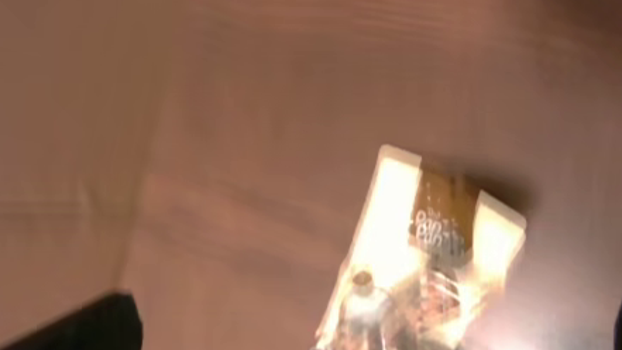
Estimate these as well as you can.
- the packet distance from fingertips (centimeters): 29.5
